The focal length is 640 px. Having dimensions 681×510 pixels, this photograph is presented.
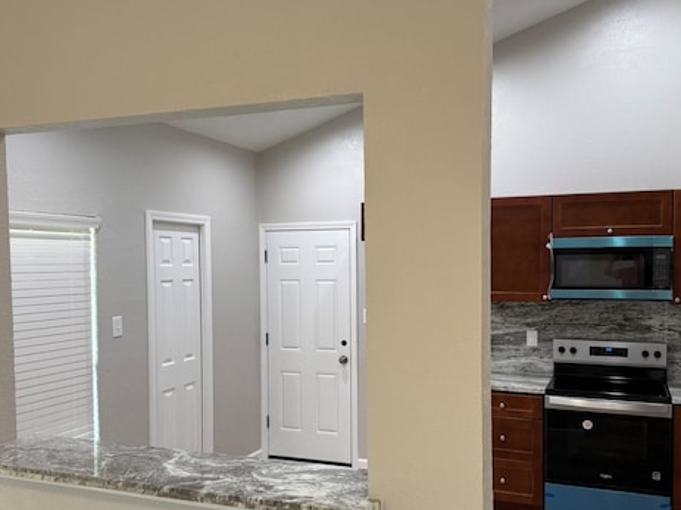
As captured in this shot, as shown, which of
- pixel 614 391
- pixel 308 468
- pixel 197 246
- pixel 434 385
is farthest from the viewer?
pixel 197 246

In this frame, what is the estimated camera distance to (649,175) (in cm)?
424

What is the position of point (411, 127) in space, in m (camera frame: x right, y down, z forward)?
(0.18, -0.32, 1.60)

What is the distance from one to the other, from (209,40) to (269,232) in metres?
3.69

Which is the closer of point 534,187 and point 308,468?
point 308,468

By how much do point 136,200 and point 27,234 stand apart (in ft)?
2.69

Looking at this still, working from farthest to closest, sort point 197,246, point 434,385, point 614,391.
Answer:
point 197,246 > point 614,391 > point 434,385

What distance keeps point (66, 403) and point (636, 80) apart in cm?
411

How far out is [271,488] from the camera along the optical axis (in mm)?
1706

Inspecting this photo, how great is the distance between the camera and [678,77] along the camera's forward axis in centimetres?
415

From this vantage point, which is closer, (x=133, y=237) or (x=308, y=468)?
(x=308, y=468)

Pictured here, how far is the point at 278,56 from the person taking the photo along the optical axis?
5.76 feet

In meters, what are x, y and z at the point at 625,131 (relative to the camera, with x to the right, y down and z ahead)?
(1.94, -0.84, 4.29)

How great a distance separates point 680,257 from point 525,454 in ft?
5.25

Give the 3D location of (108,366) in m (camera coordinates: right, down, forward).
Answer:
(-1.41, 0.68, 3.90)

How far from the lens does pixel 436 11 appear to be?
1.59 m

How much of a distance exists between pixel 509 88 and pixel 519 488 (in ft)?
9.20

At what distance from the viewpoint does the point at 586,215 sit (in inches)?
163

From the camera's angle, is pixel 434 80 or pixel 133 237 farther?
pixel 133 237

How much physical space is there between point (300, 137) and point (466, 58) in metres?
3.87

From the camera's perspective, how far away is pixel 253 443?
5.39 m

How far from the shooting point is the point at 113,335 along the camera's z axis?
396 centimetres

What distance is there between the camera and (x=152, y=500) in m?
1.89
